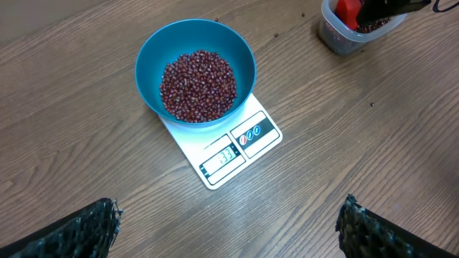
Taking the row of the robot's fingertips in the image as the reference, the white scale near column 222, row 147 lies above it.
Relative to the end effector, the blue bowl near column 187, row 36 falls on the left.
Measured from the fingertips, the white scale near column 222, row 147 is 28.0 cm away.
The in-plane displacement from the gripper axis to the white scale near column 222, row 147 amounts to 1.2 cm left and 11.8 cm down.
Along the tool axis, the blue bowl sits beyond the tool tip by 32.2 cm.
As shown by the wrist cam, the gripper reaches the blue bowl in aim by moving up.
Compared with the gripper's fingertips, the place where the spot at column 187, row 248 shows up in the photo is lower.
